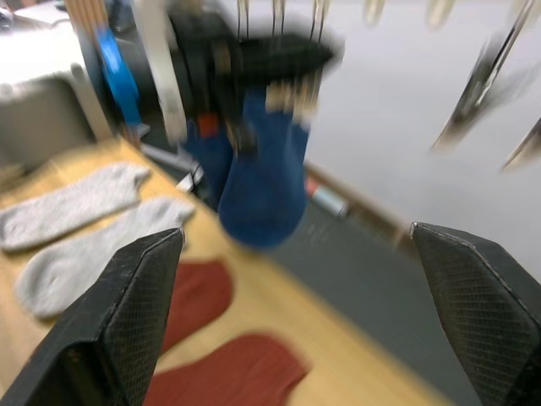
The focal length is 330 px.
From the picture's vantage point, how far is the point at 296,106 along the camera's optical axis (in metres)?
0.215

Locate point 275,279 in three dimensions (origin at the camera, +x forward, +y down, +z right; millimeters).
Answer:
(342, 82, 5)

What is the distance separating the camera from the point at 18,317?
1.013 feet

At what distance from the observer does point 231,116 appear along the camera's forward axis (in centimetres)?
17.3

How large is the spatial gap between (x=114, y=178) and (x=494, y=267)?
1.442 ft

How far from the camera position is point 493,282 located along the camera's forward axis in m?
0.067

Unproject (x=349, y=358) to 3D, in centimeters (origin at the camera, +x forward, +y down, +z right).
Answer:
(28.8, 13.9, 7.0)

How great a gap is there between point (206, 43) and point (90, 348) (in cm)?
15.0

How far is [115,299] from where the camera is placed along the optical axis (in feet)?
0.208

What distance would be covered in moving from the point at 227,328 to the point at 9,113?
0.240 metres

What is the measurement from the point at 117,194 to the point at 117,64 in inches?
11.33

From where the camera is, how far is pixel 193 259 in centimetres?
35.1

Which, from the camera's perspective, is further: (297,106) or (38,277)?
(38,277)

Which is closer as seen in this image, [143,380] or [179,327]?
[143,380]

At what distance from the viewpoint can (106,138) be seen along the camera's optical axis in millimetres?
163

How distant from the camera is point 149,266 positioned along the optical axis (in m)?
0.077

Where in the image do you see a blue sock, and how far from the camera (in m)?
[258,190], 0.286 m

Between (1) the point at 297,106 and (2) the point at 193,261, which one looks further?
(2) the point at 193,261
